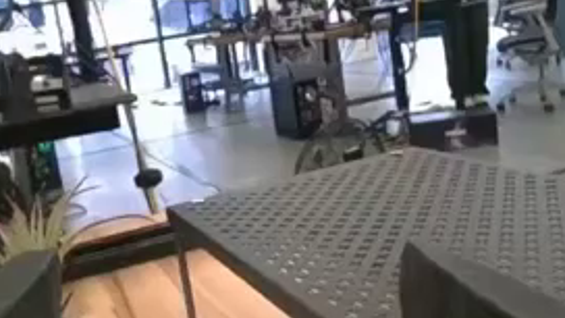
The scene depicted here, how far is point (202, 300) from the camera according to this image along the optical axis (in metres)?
0.655

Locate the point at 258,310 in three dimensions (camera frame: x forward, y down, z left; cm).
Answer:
(62.2, 13.9, 2.4)

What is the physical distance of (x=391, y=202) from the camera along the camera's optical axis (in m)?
0.451

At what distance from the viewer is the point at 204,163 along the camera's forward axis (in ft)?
15.366

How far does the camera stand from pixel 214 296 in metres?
0.663

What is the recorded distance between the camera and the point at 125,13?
5.181 metres

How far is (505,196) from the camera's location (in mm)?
437

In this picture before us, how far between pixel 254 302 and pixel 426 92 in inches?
169.84

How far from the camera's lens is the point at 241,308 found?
63.0cm

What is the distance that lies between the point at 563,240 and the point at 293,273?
0.135 m

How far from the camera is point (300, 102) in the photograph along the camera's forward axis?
5079mm

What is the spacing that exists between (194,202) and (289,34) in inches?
170.72

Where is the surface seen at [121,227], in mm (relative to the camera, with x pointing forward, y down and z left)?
(851, 89, 209)

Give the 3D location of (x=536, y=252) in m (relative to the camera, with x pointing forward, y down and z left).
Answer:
(0.350, 0.045, -0.121)

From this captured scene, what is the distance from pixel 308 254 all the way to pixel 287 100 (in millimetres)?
4803

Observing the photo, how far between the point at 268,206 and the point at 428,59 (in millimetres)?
4547

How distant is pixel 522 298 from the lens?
3.55 inches
